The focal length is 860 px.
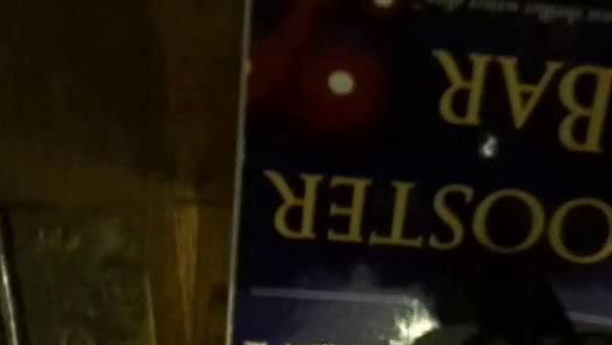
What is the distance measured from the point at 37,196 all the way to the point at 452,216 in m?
0.090

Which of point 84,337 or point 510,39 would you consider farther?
point 84,337

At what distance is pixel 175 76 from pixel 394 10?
0.049 m

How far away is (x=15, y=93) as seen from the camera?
0.605ft

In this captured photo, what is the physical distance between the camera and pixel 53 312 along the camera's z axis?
19.9cm

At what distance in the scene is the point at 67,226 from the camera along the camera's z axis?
0.632ft

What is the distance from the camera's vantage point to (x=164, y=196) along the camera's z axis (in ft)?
0.625

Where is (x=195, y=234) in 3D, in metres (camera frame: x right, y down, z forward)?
(-0.024, 0.014, 0.193)

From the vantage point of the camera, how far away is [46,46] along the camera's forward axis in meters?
0.182

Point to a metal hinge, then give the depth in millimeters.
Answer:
(81, 299), 198 millimeters

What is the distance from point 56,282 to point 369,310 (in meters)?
0.072

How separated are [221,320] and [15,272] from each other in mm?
47

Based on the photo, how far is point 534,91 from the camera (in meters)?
0.165

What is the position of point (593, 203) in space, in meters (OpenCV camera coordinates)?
(0.058, 0.006, 0.171)

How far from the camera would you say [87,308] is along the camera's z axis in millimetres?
198

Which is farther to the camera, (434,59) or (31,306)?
(31,306)

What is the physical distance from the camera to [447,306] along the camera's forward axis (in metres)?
0.176
